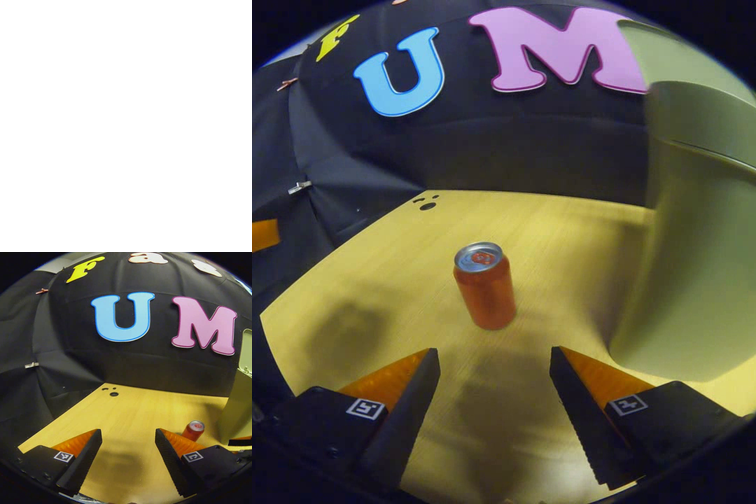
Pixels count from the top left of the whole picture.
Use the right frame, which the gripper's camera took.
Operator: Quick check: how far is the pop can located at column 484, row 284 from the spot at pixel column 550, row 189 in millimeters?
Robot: 436 mm.
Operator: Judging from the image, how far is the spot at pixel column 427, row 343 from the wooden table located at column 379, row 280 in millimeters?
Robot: 208 mm.
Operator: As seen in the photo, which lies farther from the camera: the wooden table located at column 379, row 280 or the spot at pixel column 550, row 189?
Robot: The spot at pixel column 550, row 189.
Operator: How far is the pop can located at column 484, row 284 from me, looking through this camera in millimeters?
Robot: 223 mm.
